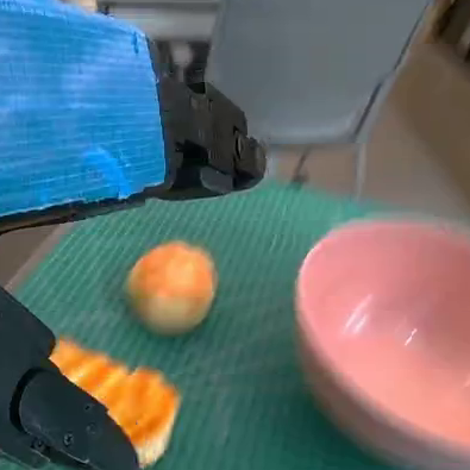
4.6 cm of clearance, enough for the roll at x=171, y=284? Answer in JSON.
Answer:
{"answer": false}
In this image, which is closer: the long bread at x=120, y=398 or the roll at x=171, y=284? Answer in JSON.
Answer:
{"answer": "long bread"}
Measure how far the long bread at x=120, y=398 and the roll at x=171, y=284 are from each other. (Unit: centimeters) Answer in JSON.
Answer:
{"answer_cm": 10.6}
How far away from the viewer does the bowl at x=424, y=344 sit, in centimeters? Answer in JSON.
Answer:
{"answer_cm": 38.6}
